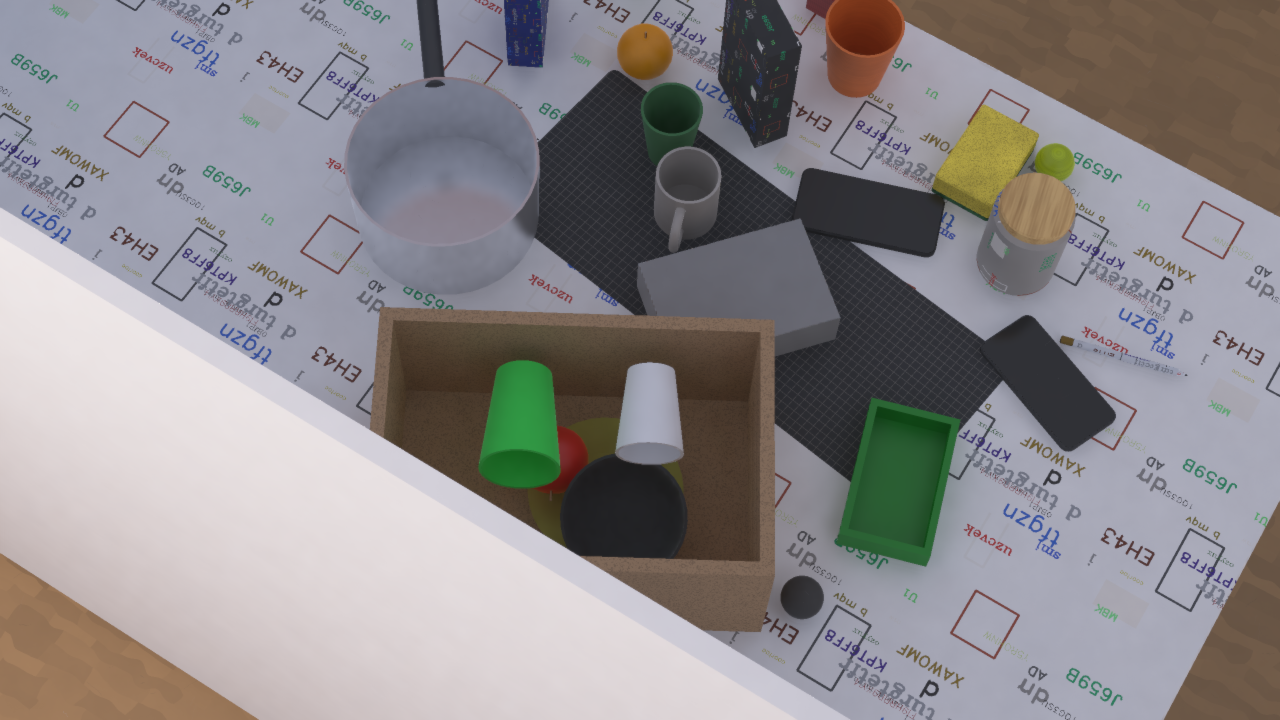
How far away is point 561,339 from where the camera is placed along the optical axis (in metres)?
2.069

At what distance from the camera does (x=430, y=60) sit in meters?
2.223

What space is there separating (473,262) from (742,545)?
39.9 centimetres

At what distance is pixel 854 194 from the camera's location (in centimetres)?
229.4

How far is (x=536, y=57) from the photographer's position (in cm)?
234.2

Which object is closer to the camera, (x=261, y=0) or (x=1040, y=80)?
(x=261, y=0)

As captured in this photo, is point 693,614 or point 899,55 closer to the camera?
point 693,614

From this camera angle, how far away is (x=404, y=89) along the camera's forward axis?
2.217 m

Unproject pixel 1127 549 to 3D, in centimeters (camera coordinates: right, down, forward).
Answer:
(49.1, 19.1, 214.0)

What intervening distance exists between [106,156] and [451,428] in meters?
0.498

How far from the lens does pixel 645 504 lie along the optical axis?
2.109 meters

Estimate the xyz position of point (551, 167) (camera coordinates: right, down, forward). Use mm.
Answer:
(-96, -209, 2308)

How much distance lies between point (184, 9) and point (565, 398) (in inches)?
25.25

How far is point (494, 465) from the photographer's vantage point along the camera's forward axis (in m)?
2.062

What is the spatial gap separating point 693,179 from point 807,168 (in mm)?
127

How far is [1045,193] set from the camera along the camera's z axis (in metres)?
2.162

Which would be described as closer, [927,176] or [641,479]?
[641,479]
